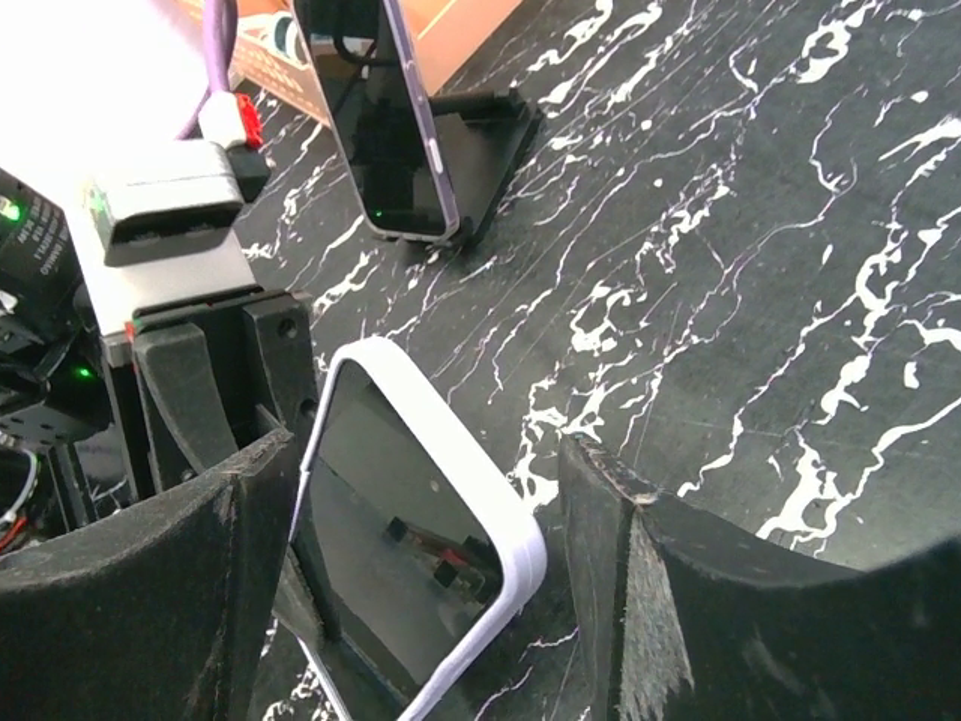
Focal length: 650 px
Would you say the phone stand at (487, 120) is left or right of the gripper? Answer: right
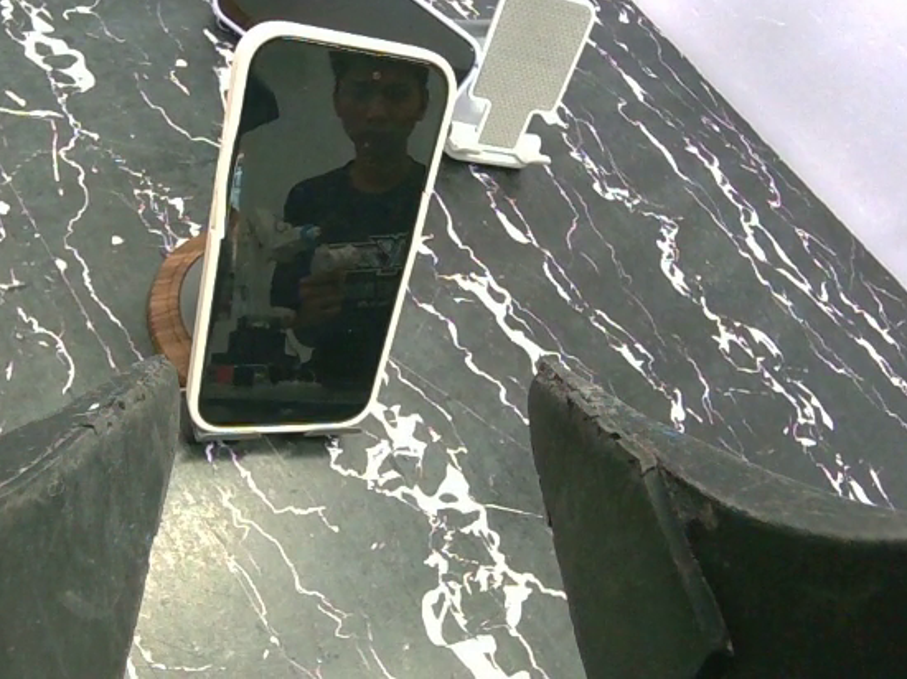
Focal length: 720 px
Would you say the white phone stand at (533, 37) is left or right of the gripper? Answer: right
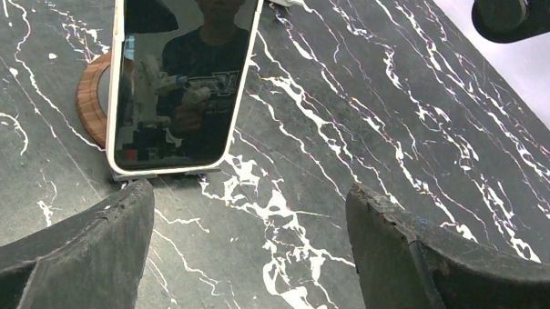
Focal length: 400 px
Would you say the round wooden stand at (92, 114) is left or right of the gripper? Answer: left
